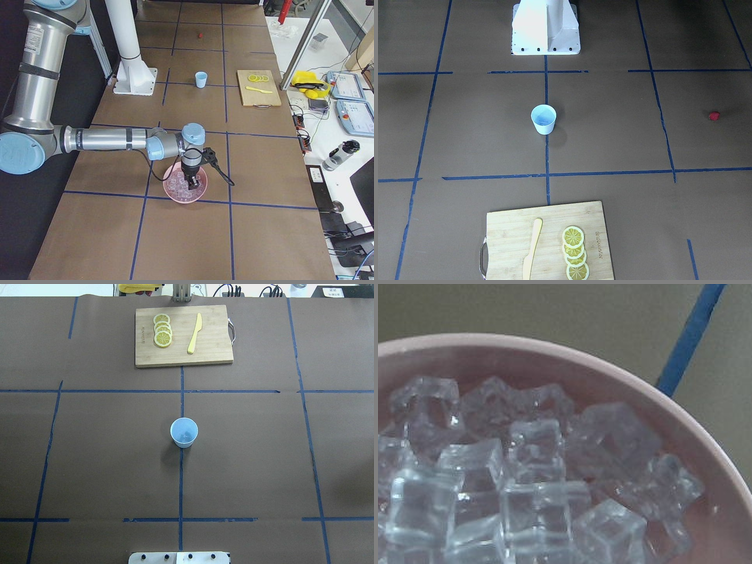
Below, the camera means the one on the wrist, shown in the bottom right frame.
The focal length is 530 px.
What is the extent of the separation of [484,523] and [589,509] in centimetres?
3.9

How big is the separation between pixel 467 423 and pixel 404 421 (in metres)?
0.024

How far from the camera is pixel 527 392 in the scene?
204mm

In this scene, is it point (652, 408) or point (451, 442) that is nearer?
point (652, 408)

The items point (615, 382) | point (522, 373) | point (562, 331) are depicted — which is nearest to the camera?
point (615, 382)

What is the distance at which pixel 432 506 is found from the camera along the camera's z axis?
187 millimetres

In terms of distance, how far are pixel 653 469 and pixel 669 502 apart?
0.014 m

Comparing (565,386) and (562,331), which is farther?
(562,331)

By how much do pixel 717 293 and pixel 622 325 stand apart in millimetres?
49

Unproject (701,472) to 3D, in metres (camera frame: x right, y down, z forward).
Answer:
(0.046, 0.016, 0.182)

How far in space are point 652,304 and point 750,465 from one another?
9.8 cm

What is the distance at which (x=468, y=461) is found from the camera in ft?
0.647

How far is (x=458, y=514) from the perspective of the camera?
0.644 feet

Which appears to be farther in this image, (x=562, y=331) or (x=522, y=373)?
(x=562, y=331)

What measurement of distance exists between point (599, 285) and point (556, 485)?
4.13 inches

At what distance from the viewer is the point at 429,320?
23.7 cm

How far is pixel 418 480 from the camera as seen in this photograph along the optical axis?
0.604 ft

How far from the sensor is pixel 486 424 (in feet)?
0.669

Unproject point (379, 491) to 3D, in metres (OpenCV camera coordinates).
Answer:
(-0.068, 0.025, 0.191)

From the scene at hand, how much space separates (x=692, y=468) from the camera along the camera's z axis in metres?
0.186

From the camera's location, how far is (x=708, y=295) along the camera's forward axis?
25.7cm

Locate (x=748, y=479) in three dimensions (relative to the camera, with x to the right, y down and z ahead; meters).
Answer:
(0.094, 0.028, 0.279)

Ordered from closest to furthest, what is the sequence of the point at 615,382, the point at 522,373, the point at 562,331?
the point at 615,382 < the point at 522,373 < the point at 562,331
